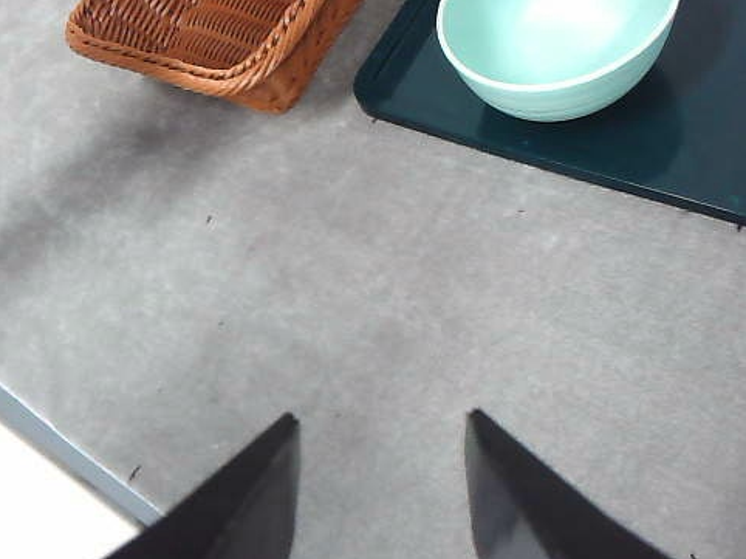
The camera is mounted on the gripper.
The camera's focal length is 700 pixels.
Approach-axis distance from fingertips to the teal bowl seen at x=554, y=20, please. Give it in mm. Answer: 325 millimeters
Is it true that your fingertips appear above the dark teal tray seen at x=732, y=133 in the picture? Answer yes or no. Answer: No
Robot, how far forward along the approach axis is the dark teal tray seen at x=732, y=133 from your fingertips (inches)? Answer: 9.6 inches
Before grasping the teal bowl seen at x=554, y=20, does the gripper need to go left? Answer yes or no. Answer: No
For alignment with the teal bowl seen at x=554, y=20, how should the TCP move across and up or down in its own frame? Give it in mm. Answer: 101 millimeters to the right / 59 millimeters up
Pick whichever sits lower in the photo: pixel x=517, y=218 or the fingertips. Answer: The fingertips
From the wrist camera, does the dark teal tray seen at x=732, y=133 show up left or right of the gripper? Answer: Right
